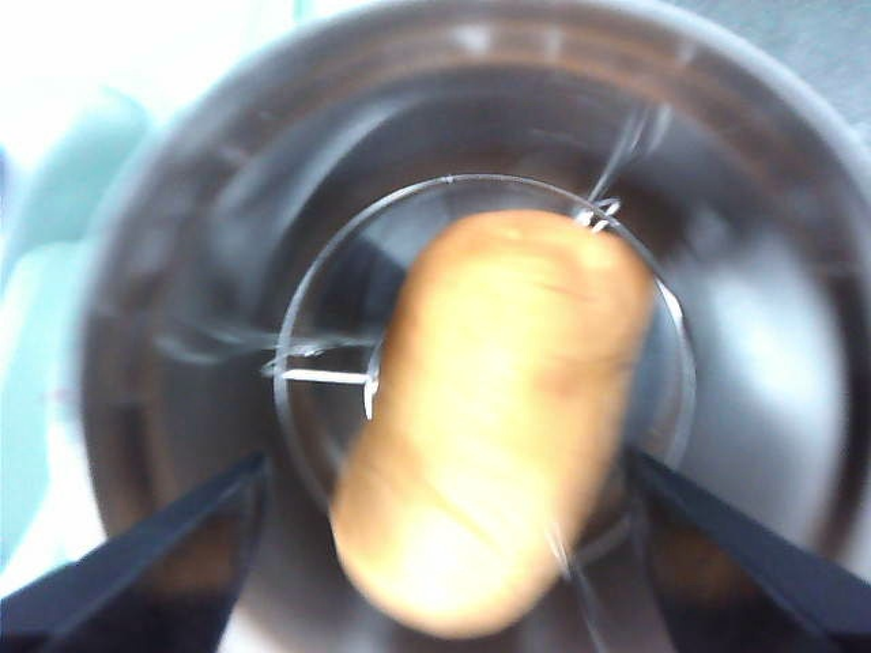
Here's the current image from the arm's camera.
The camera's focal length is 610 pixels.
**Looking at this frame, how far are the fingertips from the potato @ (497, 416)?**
Roughly 1.6 cm

